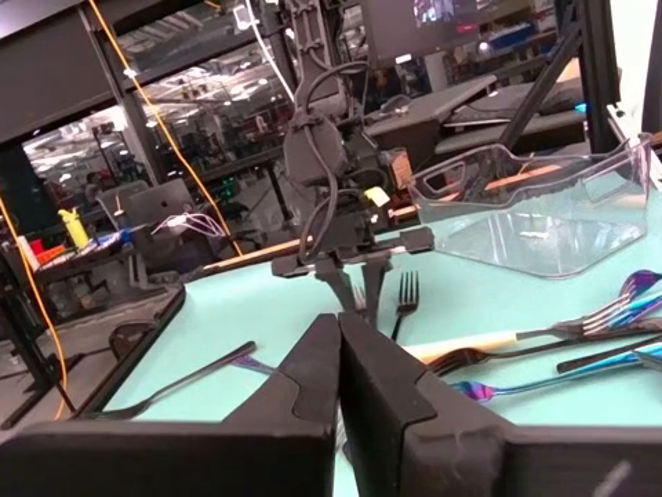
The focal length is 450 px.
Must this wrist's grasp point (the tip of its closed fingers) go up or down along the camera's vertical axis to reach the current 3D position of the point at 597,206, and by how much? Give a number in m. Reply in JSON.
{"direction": "up", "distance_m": 0.063}

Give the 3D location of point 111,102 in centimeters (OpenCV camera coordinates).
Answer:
(-161.2, -106.7, 313.5)

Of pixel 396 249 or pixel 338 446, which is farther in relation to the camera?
pixel 396 249

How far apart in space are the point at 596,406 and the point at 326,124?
12.34 inches

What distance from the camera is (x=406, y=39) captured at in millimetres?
1170

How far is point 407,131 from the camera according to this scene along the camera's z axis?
3.591 feet

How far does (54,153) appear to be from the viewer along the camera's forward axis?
126.74 inches

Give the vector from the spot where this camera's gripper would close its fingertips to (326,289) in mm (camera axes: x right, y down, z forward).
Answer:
(-9, 37, 523)

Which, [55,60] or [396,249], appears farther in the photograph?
[55,60]

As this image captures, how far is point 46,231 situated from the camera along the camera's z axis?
3.028 meters

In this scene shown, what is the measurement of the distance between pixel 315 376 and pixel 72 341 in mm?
3923

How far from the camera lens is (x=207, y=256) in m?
2.363

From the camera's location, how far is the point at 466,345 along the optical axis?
39.6 centimetres

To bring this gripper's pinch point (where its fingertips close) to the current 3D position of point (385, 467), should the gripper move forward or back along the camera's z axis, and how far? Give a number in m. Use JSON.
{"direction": "back", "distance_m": 0.043}

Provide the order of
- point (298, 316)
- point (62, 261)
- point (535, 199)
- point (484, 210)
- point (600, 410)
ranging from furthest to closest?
point (62, 261)
point (298, 316)
point (484, 210)
point (535, 199)
point (600, 410)

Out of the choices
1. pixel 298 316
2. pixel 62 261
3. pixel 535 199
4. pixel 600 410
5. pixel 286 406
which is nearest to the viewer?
pixel 286 406

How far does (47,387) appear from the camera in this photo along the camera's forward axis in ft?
8.759

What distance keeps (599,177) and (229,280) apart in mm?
568

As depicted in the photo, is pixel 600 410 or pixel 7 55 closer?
pixel 600 410

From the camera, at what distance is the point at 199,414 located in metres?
0.435

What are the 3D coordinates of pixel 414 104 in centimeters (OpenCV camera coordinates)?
(24.4, -42.8, 135.4)

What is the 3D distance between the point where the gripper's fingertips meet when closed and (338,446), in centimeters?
26.0

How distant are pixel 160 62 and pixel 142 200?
1.373 metres

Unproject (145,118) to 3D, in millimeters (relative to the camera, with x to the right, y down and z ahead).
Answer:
(-1400, -983, 3253)

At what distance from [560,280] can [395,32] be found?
0.893 meters

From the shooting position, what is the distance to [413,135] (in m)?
1.095

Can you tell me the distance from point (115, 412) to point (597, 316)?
19.20 inches
